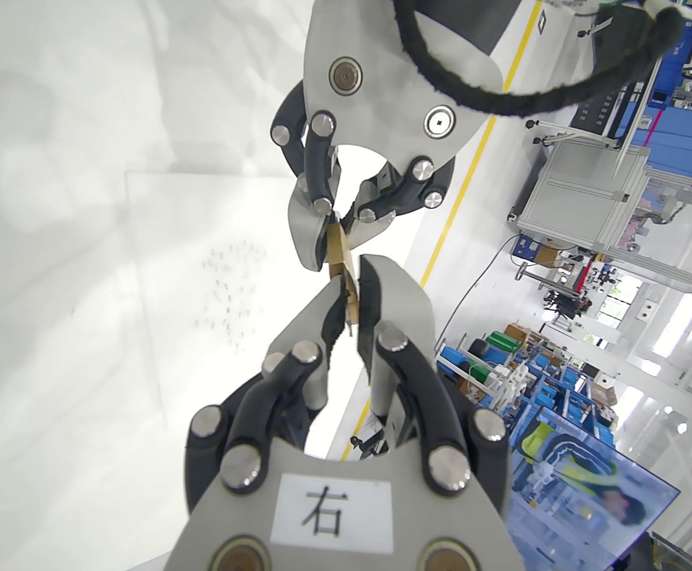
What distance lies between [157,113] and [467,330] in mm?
3948

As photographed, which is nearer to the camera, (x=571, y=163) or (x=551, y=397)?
(x=571, y=163)

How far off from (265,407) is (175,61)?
24.9cm

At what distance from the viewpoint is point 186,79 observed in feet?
0.636

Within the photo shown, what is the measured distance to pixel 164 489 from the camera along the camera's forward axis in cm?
37.4

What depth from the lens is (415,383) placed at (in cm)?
7.7

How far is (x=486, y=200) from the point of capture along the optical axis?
2419 mm

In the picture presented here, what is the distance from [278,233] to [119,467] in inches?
13.28

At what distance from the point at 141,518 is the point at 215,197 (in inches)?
18.47

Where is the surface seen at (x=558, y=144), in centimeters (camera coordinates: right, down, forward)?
(213.7, -140.3, 265.9)

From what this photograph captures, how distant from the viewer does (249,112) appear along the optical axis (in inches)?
9.18

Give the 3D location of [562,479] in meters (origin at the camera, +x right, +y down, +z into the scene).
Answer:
(1.424, 1.272, 1.779)

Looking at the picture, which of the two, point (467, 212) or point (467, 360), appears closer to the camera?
point (467, 212)

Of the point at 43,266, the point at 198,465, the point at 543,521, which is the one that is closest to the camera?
the point at 198,465

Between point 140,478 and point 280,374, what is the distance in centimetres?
41.9

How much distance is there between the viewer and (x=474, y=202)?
2276 mm

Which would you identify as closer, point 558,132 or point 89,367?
point 89,367

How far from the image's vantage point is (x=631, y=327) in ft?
15.376

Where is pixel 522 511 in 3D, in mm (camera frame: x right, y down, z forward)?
(1242, 1588, 1914)

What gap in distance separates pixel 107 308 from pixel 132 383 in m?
0.093

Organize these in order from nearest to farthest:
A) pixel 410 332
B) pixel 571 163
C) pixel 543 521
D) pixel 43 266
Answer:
pixel 410 332
pixel 43 266
pixel 543 521
pixel 571 163

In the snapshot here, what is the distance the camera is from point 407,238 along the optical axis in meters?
0.481

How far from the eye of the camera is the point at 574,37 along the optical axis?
2.241 metres
